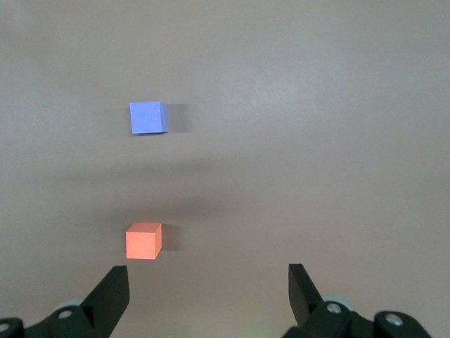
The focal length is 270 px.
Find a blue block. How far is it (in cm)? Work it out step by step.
Position in the image: (149, 115)
Edges: (148, 102), (149, 132)
Apparent size = √((149 − 148)² + (132 − 102)²) = 30 px
True size ≈ 5.8 cm
Distance = focal length × true size ÷ apparent size = 270 × 5.8 ÷ 30 = 52.2 cm
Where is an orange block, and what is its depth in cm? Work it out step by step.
Position in the image: (144, 236)
Edges: (143, 222), (143, 258)
Apparent size = 258 − 222 = 36 px
True size ≈ 7.8 cm
Distance = focal length × true size ÷ apparent size = 270 × 7.8 ÷ 36 = 58.5 cm
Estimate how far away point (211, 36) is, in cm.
55.5
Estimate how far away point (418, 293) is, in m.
0.647
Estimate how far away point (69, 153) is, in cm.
60.1
